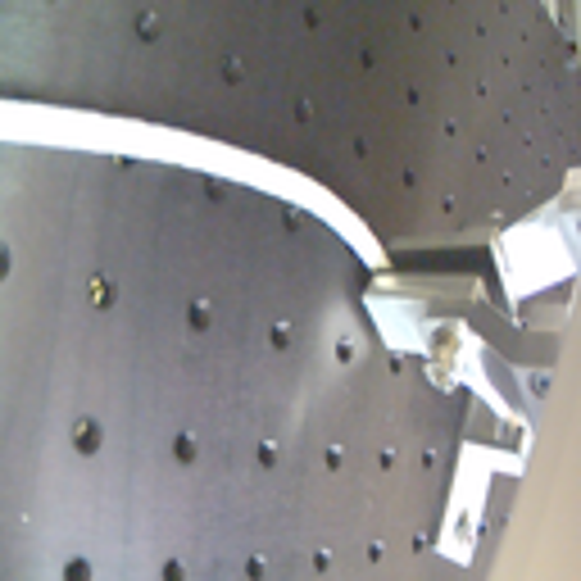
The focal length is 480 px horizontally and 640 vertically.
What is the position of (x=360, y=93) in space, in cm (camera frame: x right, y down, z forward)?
(2.5, -4.9, 15.1)

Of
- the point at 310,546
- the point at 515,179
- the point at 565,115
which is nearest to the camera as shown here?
the point at 310,546

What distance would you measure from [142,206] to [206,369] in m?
0.034

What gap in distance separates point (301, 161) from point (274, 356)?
0.043 m

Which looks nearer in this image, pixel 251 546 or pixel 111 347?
pixel 111 347

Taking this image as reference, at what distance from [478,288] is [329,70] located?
70mm

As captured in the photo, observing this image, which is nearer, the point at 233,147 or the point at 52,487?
the point at 52,487

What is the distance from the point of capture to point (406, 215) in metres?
0.163

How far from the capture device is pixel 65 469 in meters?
0.094

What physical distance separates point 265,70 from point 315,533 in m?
0.102

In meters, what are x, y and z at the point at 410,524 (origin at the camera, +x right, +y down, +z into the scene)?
(0.046, 0.065, 0.163)

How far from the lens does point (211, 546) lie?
11.5cm

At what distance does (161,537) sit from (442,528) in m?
0.114

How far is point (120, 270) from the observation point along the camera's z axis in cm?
10.3

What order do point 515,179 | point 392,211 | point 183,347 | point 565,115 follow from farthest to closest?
point 565,115 > point 515,179 > point 392,211 > point 183,347

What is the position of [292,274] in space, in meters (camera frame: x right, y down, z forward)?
(0.002, -0.003, 0.132)

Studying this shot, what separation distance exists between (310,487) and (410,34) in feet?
0.423

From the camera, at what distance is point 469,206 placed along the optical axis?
19.0cm

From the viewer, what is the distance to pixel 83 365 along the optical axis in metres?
0.097

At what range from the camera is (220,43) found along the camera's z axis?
120mm

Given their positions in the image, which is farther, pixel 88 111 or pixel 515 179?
pixel 515 179

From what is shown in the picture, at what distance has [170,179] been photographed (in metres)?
0.111

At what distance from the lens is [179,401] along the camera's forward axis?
0.364 feet
